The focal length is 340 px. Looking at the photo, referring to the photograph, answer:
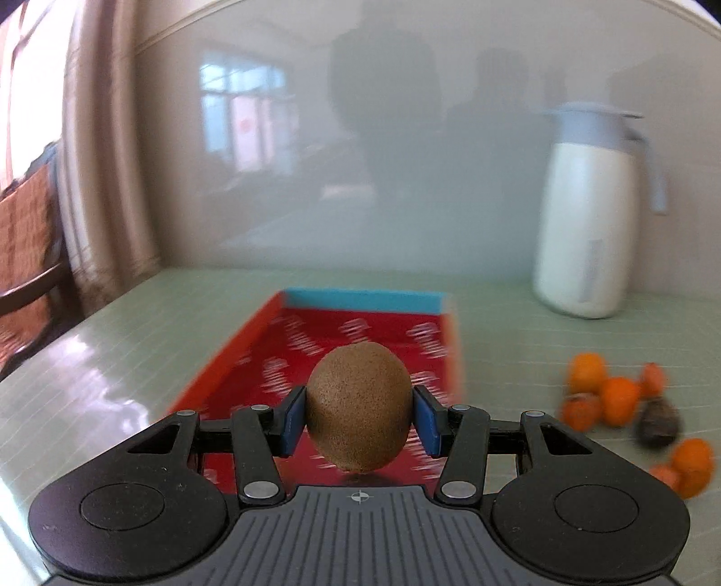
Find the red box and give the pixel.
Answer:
(352, 334)

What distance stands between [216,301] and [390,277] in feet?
0.831

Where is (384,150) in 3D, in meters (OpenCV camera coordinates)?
(0.035, -0.232, 0.445)

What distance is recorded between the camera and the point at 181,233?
0.603 meters

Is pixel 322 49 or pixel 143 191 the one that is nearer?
pixel 322 49

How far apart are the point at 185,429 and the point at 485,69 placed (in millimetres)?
506

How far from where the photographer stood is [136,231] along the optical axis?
0.559 meters

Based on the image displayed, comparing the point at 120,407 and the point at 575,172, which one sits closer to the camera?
the point at 120,407

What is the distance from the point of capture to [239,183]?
1.729ft

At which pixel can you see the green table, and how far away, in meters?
(135, 343), 0.347 meters

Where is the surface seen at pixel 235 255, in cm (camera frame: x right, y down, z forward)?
(-22.9, -10.4, 58.8)

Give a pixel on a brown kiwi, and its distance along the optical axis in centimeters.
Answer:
[359, 411], 11.6 centimeters

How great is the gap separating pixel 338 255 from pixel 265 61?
357 millimetres

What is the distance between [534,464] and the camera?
66 millimetres

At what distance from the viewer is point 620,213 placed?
0.282m

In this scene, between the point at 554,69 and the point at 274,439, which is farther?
the point at 554,69

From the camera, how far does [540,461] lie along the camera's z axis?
0.067 meters

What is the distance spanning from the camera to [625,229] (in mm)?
290

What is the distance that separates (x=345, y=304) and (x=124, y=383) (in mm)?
244

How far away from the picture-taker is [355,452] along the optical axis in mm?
116
